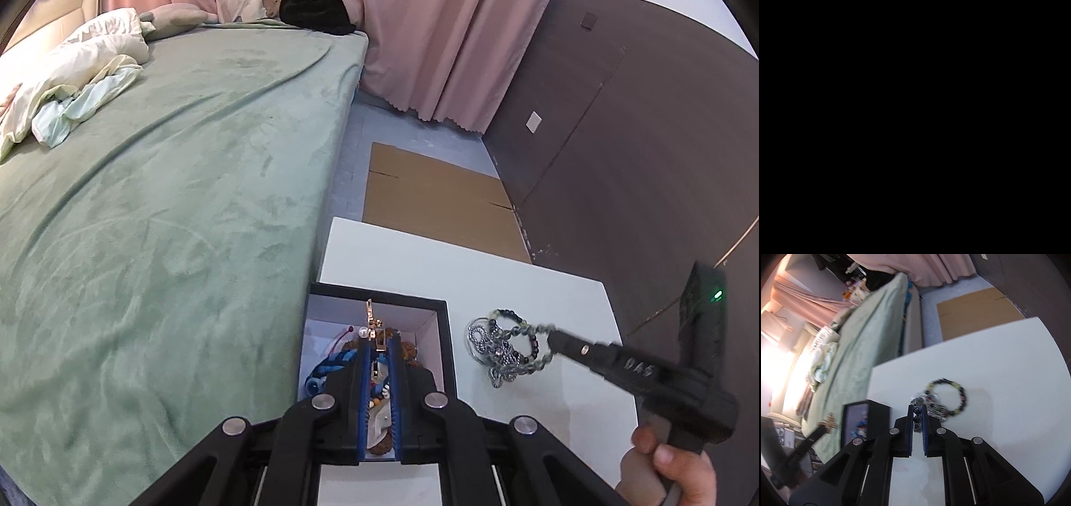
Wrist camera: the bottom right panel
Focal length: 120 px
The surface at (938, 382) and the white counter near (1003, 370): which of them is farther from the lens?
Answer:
the surface at (938, 382)
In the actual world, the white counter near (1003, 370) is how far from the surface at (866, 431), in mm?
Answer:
~238 mm
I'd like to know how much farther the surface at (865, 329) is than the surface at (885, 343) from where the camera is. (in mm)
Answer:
~121 mm
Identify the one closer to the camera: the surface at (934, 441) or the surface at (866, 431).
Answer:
the surface at (934, 441)
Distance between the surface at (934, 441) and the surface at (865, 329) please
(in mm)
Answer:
~647 mm
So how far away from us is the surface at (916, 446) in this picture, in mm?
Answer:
~177 mm
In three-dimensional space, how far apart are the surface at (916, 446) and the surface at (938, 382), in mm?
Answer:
~116 mm
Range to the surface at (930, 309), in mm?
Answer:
~1101 mm
